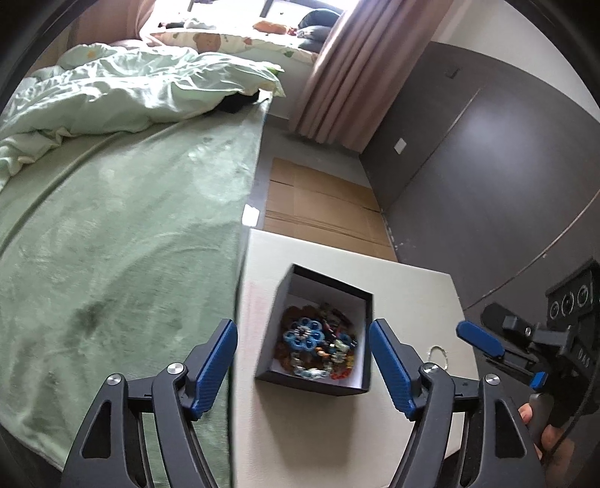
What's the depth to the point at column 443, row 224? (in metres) 0.835
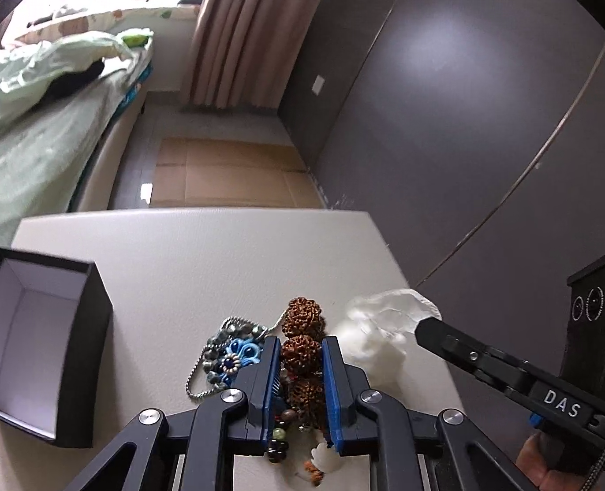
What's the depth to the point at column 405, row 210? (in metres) 0.712
